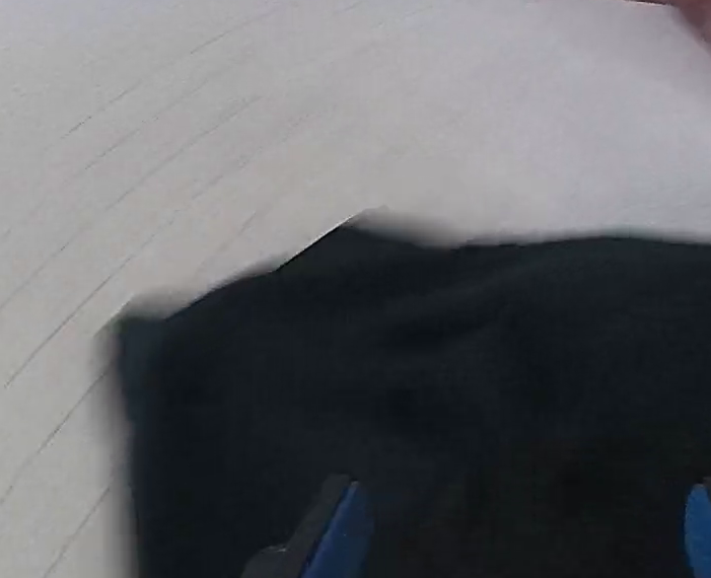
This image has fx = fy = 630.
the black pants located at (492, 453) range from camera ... 214 millimetres
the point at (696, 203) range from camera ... 367 millimetres
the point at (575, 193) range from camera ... 356 millimetres
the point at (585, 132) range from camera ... 399 millimetres
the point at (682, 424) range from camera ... 223 millimetres
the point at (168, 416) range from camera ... 213 millimetres
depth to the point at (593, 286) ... 256 millimetres
